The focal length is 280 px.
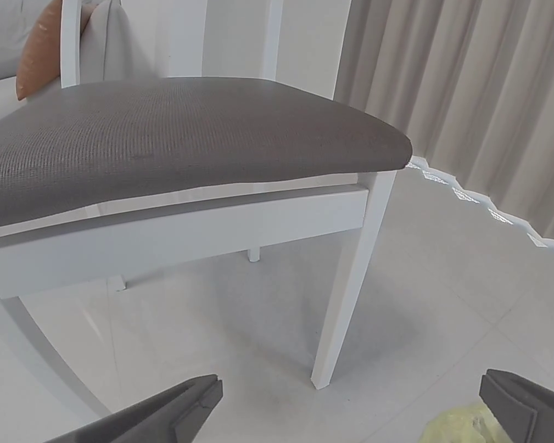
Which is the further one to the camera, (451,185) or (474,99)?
(451,185)

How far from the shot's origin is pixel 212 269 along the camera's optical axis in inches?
28.03

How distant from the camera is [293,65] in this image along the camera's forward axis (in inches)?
69.96

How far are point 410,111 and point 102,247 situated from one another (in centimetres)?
168.4

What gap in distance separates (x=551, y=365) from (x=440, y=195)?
35.94 inches

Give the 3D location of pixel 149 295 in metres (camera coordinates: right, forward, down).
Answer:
(-0.296, 0.631, 0.162)

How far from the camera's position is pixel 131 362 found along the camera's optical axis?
0.489 metres

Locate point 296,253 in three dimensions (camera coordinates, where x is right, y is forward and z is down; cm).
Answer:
(5.4, 78.1, 8.7)

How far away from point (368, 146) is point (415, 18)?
1.626m

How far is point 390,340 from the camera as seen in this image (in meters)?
0.541

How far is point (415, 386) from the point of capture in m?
0.445

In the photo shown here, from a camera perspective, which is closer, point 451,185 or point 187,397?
point 187,397

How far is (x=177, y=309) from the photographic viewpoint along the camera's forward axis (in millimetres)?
602

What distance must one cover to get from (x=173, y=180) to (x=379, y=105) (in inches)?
71.42

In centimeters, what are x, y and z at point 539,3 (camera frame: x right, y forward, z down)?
(102.0, 67.7, -96.2)

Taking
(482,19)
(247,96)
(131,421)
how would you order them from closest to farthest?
(131,421) → (247,96) → (482,19)

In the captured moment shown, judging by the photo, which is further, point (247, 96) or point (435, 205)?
point (435, 205)

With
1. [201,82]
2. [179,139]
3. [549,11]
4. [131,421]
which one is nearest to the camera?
[131,421]

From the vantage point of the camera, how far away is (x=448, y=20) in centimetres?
109.2

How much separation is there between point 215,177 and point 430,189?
1.311 m

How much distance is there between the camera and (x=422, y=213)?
3.359 ft

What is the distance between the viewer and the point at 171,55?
881 mm

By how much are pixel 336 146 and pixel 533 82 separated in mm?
1328
